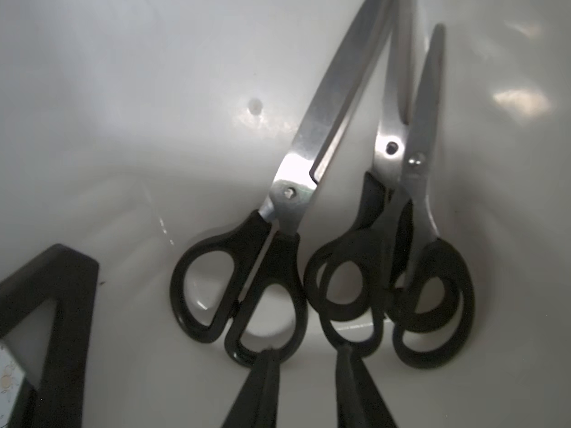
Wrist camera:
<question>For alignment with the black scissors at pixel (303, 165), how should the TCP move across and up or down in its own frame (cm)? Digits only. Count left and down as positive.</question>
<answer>+0.2, -4.0</answer>
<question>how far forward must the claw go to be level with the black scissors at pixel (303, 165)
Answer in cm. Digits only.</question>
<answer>5.5</answer>
